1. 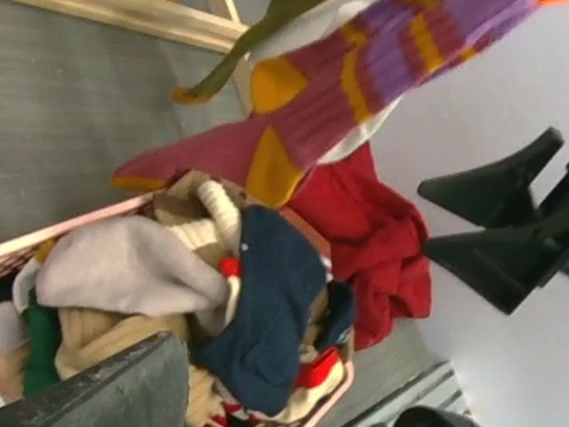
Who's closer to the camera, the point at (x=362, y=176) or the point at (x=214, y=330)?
the point at (x=214, y=330)

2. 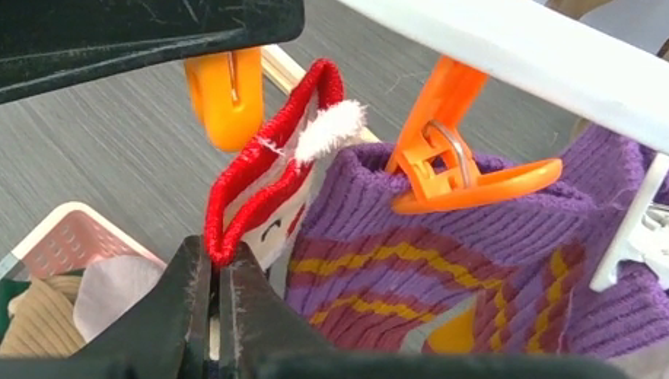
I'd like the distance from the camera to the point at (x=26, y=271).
roughly 456 millimeters

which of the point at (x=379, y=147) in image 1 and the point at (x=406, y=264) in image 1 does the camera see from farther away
the point at (x=379, y=147) in image 1

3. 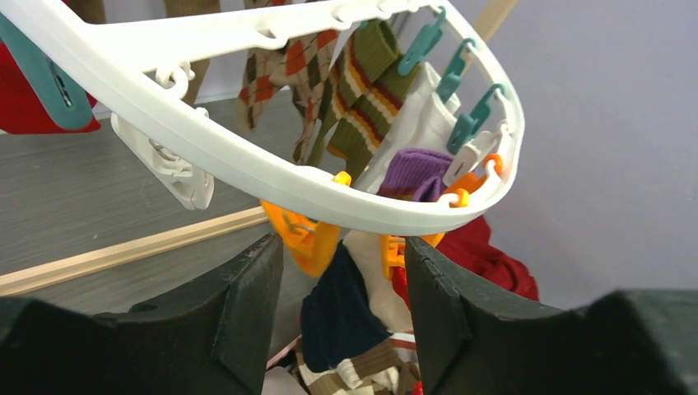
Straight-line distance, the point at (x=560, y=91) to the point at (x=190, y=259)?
roughly 635 millimeters

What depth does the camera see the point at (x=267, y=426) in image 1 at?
roughly 536 millimeters

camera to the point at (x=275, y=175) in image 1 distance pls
roughly 489 millimeters

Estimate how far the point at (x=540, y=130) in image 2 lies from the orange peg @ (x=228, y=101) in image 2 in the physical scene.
roughly 566 millimeters

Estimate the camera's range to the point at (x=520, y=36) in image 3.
roughly 592 millimeters

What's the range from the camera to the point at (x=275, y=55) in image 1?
roughly 512 millimeters

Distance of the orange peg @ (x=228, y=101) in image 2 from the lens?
roughly 140 millimeters

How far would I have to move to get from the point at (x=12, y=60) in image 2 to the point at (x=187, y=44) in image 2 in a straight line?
roughly 36 millimeters

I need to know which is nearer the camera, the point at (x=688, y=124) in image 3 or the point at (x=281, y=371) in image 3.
the point at (x=281, y=371) in image 3

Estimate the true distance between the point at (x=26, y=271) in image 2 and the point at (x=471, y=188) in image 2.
roughly 404 millimeters

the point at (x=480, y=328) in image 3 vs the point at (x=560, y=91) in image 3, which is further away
the point at (x=560, y=91) in image 3

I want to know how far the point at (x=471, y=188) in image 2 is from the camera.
roughly 160 millimeters

